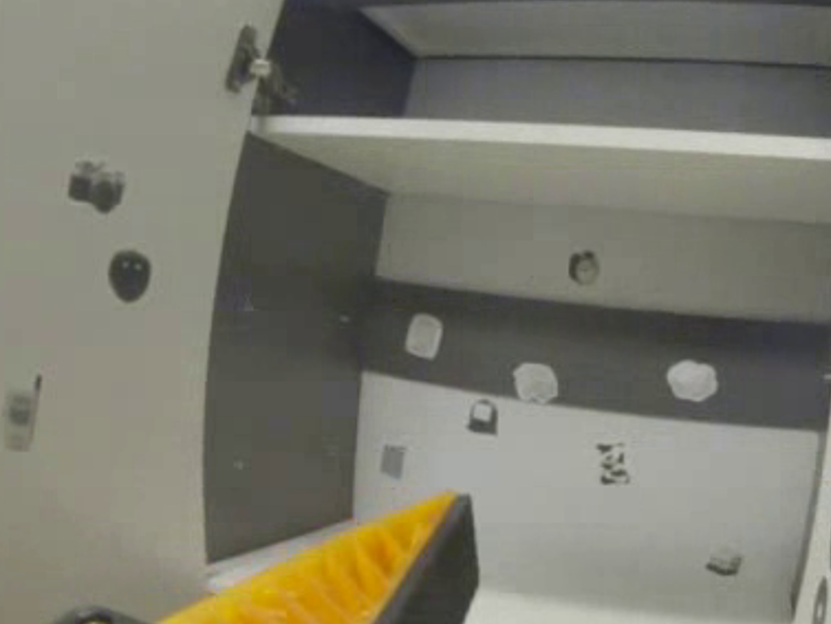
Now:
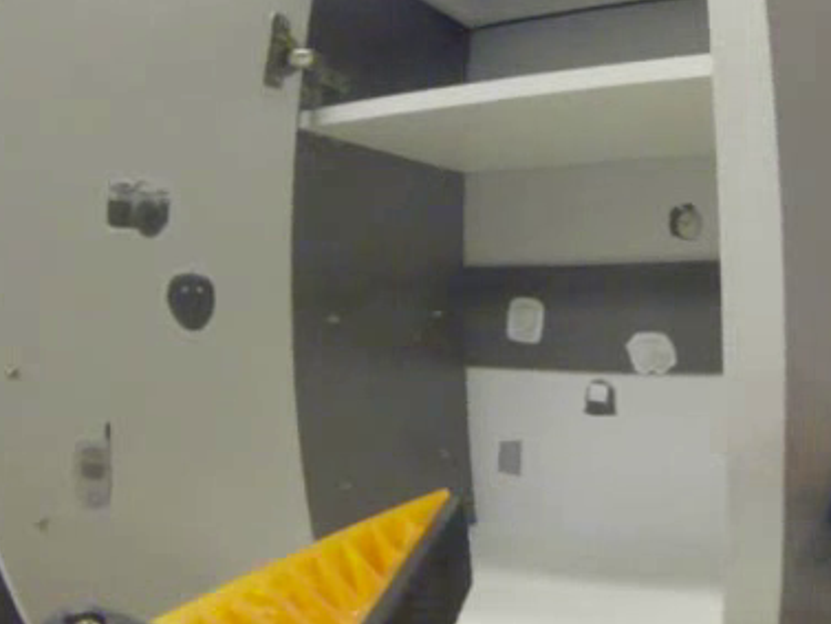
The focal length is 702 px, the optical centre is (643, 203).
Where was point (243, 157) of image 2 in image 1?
[195, 152]
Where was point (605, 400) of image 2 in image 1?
[487, 419]
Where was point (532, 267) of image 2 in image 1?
[436, 289]
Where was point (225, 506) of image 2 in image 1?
[129, 467]
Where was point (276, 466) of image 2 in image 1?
[180, 438]
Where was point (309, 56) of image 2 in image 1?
[268, 67]
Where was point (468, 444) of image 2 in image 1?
[355, 443]
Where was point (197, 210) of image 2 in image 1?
[147, 194]
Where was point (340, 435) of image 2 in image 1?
[240, 418]
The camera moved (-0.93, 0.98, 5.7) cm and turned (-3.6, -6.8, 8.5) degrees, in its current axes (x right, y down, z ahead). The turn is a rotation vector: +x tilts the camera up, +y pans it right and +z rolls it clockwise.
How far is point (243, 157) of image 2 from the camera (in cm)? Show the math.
In image 1: (195, 152)
Lens distortion: too large to triangulate
Depth by eye ≈ 43.3 cm
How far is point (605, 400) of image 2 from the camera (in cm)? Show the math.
In image 1: (487, 419)
Lens distortion: too large to triangulate
Depth by eye ≈ 71.9 cm
